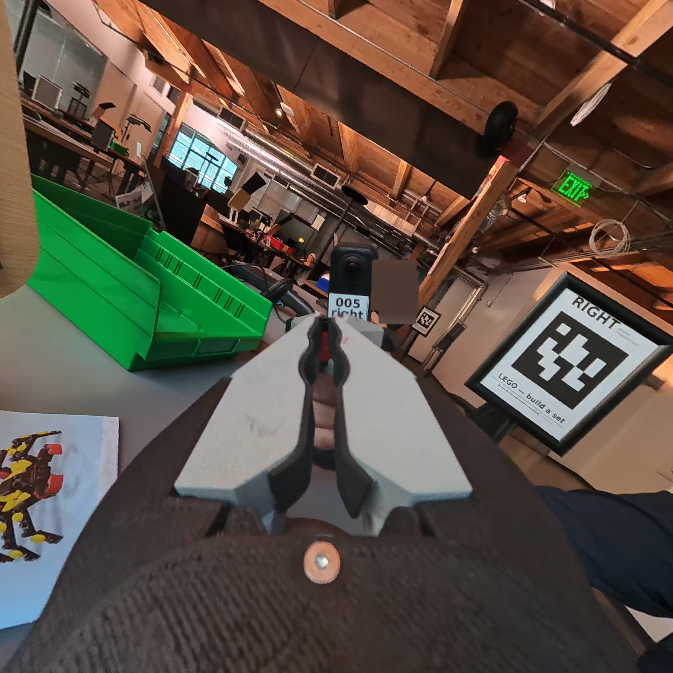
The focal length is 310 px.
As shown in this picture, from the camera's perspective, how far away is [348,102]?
12.098 feet

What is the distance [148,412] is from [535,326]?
0.732 meters

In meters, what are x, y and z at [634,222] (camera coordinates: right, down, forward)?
(3.218, -1.212, 3.529)

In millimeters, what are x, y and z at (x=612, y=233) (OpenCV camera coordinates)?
(3091, -1142, 3649)

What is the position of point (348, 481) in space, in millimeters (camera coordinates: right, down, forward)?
(3, 35, 71)

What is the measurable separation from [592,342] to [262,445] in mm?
803

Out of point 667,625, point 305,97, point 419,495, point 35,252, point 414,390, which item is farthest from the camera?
point 305,97

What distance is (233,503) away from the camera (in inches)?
2.39

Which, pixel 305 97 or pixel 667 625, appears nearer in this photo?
pixel 667 625

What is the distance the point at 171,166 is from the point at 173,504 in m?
4.157

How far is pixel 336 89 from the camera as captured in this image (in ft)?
12.038

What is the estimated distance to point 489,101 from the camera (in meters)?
3.444

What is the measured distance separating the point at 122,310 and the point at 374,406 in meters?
0.303

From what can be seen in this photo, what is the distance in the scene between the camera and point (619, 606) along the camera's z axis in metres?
2.023

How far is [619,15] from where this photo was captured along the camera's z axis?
2389 mm

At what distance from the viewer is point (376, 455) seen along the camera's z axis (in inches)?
2.79

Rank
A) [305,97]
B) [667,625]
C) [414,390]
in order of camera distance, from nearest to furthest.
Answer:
[414,390], [667,625], [305,97]

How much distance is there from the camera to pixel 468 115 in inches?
136.98

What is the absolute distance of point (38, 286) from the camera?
32.8 cm

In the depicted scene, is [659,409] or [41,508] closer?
[41,508]

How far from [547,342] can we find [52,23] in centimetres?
756.9

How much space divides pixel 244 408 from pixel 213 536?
0.106 ft
